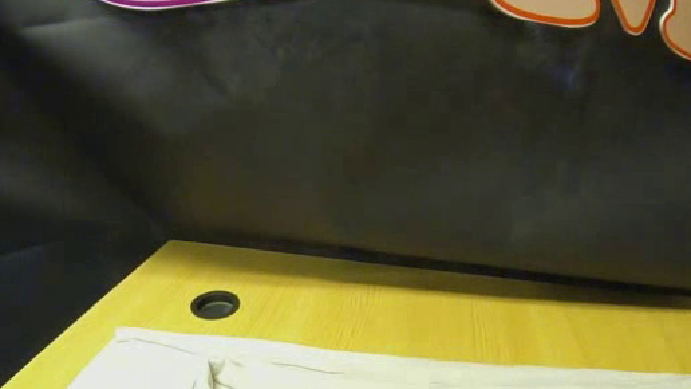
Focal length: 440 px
### How far back from the lens is the yellow wood-grain table at pixel (579,326) (millimeters)? Answer in a sentence.
It's roughly 399 millimeters from the lens.

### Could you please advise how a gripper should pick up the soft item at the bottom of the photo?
Pinch a raised fold or edge of the fabric gently and lift it slowly so it doesn't slip or snag.

### Can you tell how far the point at (180,268) is from the camera (millimeters)? Tell me briefly.
493 millimeters.

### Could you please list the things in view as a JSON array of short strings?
["yellow wood-grain table", "round black desk hole grommet", "white fabric", "black backdrop", "purple-edged shape", "orange-edged shapes"]

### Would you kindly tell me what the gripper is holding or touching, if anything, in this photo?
Nothing that can be seen

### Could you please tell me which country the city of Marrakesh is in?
Marrakesh is in Morocco.

